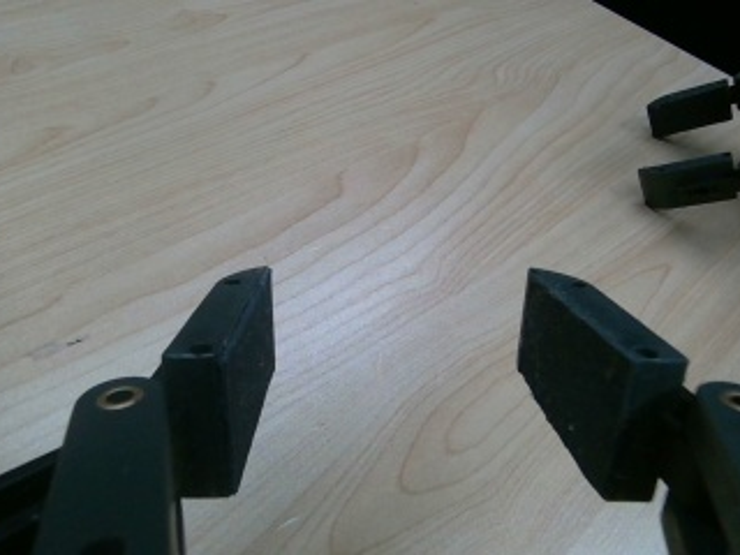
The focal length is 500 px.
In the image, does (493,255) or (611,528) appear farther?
(493,255)

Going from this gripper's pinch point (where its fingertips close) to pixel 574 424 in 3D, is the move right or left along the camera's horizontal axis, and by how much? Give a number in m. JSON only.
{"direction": "right", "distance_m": 0.028}

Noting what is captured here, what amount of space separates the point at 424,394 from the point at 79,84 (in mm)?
231

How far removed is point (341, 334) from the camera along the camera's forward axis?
0.627ft

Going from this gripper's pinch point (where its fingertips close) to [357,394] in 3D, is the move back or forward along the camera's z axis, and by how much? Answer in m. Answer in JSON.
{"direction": "forward", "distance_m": 0.065}

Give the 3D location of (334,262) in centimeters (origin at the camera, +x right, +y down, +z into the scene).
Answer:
(-1.5, -0.6, 21.1)

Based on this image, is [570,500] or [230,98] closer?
[570,500]

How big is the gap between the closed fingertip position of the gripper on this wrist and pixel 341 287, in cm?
9.2

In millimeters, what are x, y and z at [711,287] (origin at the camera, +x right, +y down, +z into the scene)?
(162, 5, 244)

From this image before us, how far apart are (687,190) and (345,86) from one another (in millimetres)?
187

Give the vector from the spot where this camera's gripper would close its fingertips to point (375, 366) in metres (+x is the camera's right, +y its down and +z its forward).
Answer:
(-0.003, 0.026, 0.073)

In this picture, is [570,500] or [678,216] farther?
[678,216]

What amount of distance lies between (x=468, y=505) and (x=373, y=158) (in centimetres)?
16.5

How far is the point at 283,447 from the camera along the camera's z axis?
163mm

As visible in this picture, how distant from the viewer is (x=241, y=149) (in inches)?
9.54

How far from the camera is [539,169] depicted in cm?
27.4

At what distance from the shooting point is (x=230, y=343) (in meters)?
0.073

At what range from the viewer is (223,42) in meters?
0.295

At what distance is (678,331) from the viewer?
0.736 feet

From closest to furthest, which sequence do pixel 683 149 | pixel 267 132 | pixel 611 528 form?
pixel 611 528 < pixel 267 132 < pixel 683 149

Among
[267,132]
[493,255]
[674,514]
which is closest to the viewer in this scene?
[674,514]

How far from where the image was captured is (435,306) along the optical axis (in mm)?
207

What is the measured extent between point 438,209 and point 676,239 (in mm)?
125

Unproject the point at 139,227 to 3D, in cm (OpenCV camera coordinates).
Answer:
(-9.6, -2.1, 20.3)

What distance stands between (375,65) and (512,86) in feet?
0.290

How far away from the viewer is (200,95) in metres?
0.261

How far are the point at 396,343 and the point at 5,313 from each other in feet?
0.466
